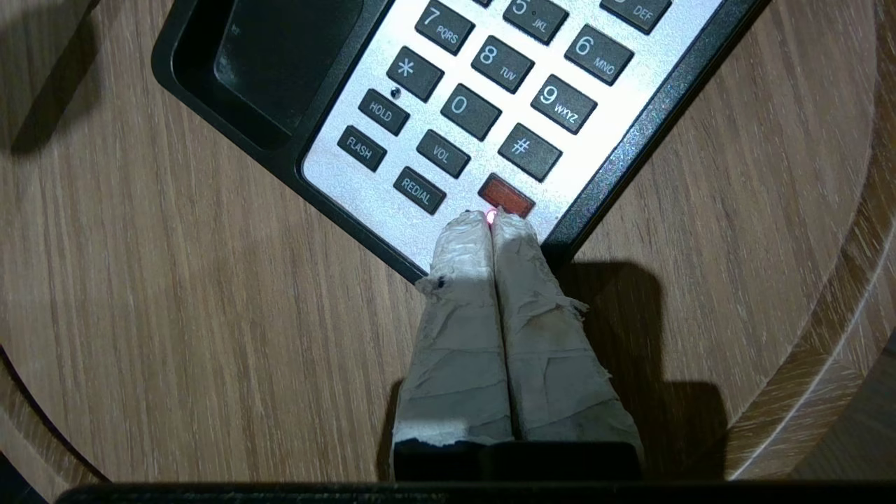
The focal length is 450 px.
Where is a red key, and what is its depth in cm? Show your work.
Position in the image: (507, 196)
Opposite edges: (484, 183), (528, 214)
Span in the image = √((528 - 484)² + (214 - 183)²) = 54 px
Physical span ≈ 1.5 cm
Distance = focal length · physical span / span in the image = 450 · 1.5 / 54 = 12.5 cm
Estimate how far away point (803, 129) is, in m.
0.145
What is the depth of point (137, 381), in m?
0.188
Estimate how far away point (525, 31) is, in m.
0.122
